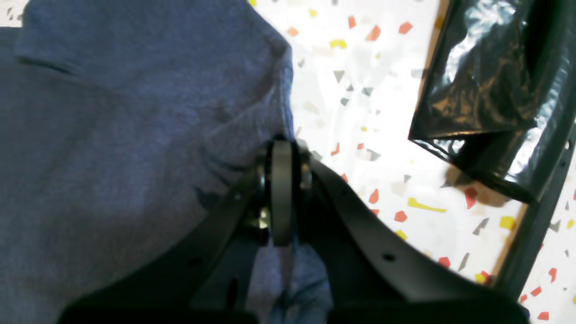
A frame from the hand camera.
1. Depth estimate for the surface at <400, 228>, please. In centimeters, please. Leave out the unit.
17.7
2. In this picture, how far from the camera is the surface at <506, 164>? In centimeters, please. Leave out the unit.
15.2
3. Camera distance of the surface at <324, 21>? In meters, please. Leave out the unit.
0.185
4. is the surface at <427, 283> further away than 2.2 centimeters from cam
Yep
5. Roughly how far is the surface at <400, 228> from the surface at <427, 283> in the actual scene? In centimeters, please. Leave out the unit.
13.8
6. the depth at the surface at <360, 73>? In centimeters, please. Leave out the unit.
18.2
